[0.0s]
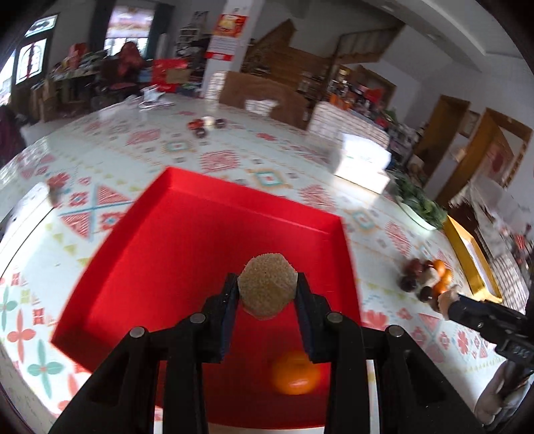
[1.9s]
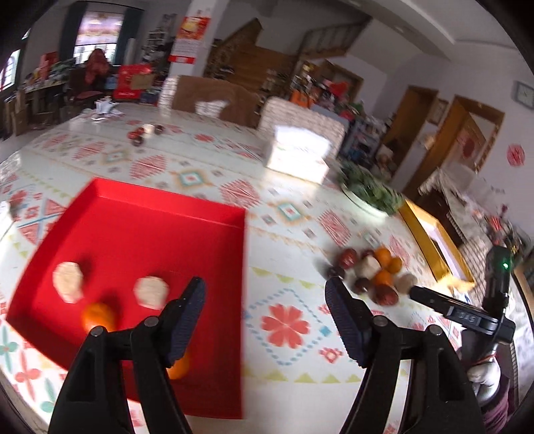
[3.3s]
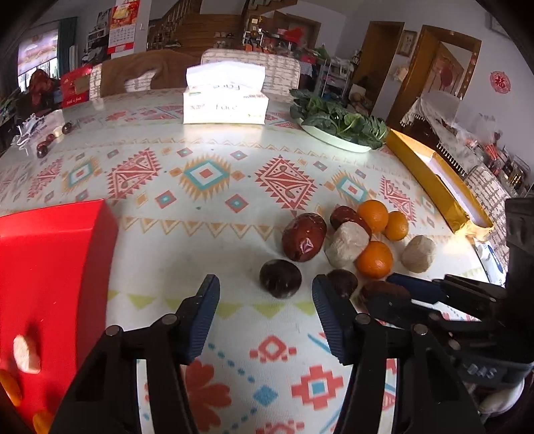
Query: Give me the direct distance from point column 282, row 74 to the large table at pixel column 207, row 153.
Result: 70.3cm
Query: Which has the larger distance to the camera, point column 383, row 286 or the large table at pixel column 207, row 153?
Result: the large table at pixel column 207, row 153
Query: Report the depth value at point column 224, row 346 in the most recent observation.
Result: 11.4cm
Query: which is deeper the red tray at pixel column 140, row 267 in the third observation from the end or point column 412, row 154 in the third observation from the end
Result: point column 412, row 154 in the third observation from the end
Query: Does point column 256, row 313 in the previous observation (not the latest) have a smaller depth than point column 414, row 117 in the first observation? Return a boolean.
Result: true
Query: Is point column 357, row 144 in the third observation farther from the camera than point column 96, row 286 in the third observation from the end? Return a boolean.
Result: true
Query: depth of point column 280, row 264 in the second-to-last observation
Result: 26.7cm
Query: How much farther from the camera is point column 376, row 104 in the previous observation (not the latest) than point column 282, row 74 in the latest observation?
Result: 310.8cm
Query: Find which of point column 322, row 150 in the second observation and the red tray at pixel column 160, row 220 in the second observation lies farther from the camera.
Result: point column 322, row 150 in the second observation
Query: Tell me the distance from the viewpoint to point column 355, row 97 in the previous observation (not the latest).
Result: 380.4cm
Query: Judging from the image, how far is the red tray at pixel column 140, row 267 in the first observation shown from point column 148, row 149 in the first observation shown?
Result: 25.2cm
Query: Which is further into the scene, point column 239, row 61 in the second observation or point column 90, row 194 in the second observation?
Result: point column 239, row 61 in the second observation
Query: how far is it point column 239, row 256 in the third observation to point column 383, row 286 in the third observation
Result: 11.5cm
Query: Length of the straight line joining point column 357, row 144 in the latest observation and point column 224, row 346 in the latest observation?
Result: 35.5cm
